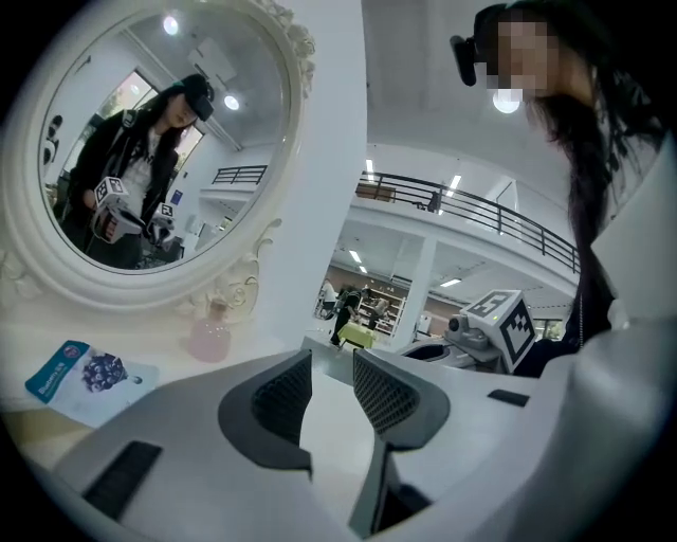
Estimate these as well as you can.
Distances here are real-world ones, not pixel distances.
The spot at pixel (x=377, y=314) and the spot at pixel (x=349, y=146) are 538 centimetres apart.
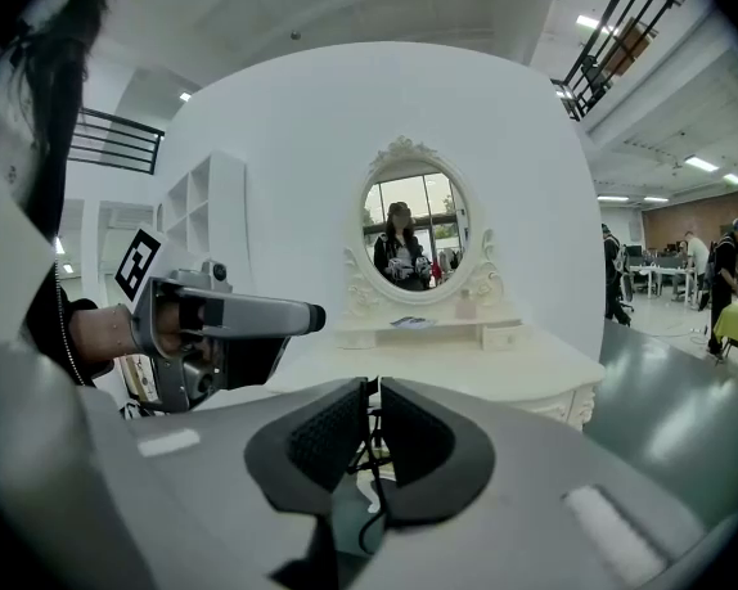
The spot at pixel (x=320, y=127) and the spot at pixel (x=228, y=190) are 66 centimetres apart.
